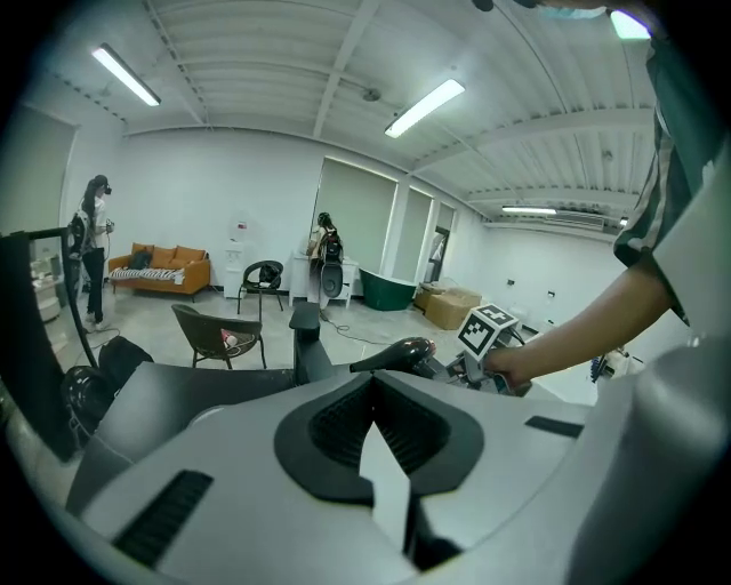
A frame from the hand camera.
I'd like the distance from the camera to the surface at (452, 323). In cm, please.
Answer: roughly 263.7 centimetres
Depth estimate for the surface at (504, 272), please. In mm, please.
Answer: roughly 3866 millimetres
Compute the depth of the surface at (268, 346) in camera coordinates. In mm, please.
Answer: roughly 1499 millimetres
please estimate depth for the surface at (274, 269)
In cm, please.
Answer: roughly 200.3 centimetres
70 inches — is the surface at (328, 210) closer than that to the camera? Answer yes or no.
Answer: no
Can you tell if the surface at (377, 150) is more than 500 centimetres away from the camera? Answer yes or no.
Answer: no
